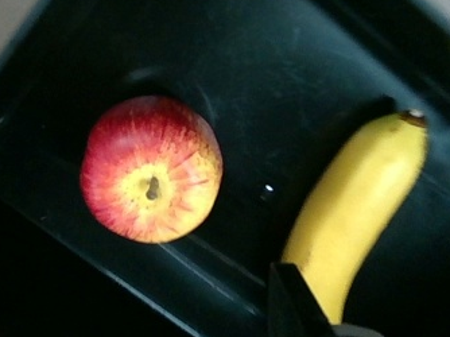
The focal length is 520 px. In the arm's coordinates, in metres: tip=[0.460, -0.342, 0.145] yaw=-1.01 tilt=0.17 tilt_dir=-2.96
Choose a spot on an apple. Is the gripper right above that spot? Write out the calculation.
Apple: at (151, 170)
Where the gripper would land: (138, 179)
Error right in the picture ≈ 0.006 m
Error up in the picture ≈ 0.004 m
Picture right, in the arm's axes = (cos(yaw), sin(yaw)) = (cos(-1.01), sin(-1.01)) = (0.532, -0.847)
Picture up, in the arm's axes = (-sin(yaw), cos(yaw)) = (0.847, 0.532)
Move = error right × picture right + error up × picture up = 0.006 × (0.532, -0.847) + 0.004 × (0.847, 0.532) = (0.007, -0.003) m
Target = tip + move = (0.460, -0.342) + (0.007, -0.003) = (0.467, -0.345) m
Length of the move = √(0.007² + (-0.003)²) = 0.008 m
Lined up (within 0.02 m)? 0.008 < 0.02, so yes
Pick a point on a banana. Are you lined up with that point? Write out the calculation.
Banana: at (359, 198)
Where the gripper would land: (138, 179)
Error right in the picture ≈ 0.114 m
Error up in the picture ≈ -0.024 m
Picture right, in the arm's axes = (cos(yaw), sin(yaw)) = (cos(-1.01), sin(-1.01)) = (0.532, -0.847)
Picture up, in the arm's axes = (-sin(yaw), cos(yaw)) = (0.847, 0.532)
Move = error right × picture right + error up × picture up = 0.114 × (0.532, -0.847) + (-0.024) × (0.847, 0.532) = (0.040, -0.109) m
Target = tip + move = (0.460, -0.342) + (0.040, -0.109) = (0.500, -0.451) m
Length of the move = √(0.040² + (-0.109)²) = 0.116 m
Lined up (within 0.02 m)? 0.116 ≥ 0.02, so no
